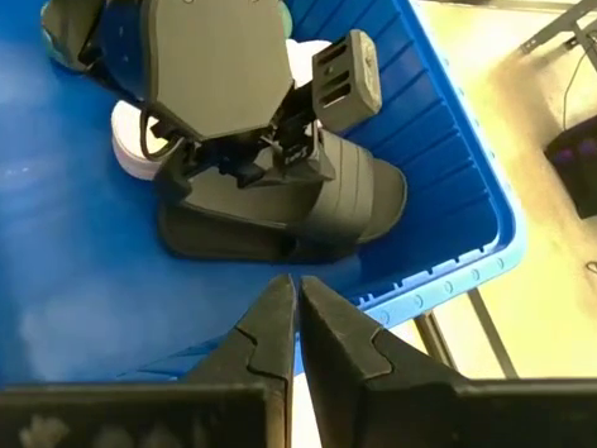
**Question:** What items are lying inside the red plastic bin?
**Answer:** The plastic bin is blue rather than red, and it contains dark objects along with a white round item.

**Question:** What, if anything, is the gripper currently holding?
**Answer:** Nothing; its jaws are empty.

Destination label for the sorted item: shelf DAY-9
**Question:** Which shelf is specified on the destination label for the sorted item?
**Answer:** The destination label specifies shelf DAY-9.

**Question:** Could you tell me how far apart the spot at (361, 256) and the spot at (487, 27) really are?
**Answer:** 2.69 meters

**Question:** I want to know how far the spot at (487, 27) is from the camera.
**Answer:** 2.62 meters

**Question:** Which one is more in the foreground, the spot at (361, 256) or the black slide located at (338, 196)?
**Answer:** The black slide located at (338, 196)

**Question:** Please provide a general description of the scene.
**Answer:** The photo looks down into a blue plastic bin holding a dark, strapped item that resembles slide footwear, a bulky dark device with black fittings, and a white round item. The dark jaws of a gripper extend into view from the bottom edge. A pale, yellowish surface is visible outside the bin on the right.

**Question:** What's the distance from my viewpoint to the spot at (473, 63)?
**Answer:** 2.42 meters

